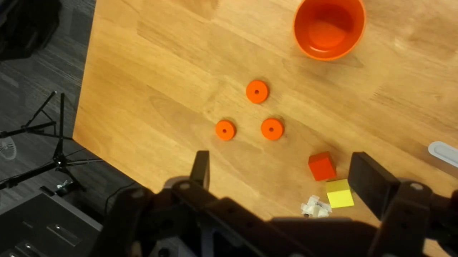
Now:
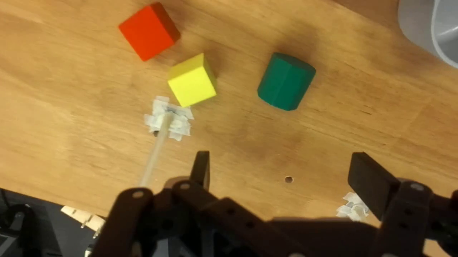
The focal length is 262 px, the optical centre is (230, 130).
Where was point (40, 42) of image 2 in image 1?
[258, 158]
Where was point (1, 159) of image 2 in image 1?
hidden
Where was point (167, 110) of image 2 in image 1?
[316, 203]
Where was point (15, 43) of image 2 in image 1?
[246, 156]
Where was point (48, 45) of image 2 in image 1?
[261, 160]
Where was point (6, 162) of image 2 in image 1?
hidden
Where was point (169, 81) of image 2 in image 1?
[328, 193]
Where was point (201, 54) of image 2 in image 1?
[346, 179]
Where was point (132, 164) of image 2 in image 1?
hidden
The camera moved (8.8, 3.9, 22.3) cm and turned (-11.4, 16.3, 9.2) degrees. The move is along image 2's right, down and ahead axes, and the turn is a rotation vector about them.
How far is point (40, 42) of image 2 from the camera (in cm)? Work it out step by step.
In image 1: (258, 158)
Lens distortion: small
Corrected for the turn = (258, 158) rotated by (11.4, -16.3, -9.2) degrees = (183, 107)
Parallax in x = 183 - 40 = 143 px
Pixels from centre = 183 - 230 = -47 px
Depth = (focal length * move right - pixels from centre * move ahead) / parallax = (262 * 8.8 - (-47) * 22.3) / 143 = (2305.6 - (-1048.1)) / 143 = 3353.7 / 143 = 23.5 cm
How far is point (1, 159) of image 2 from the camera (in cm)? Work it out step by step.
In image 1: hidden, so can't triangulate
Depth by eye ≈ 29.9 cm
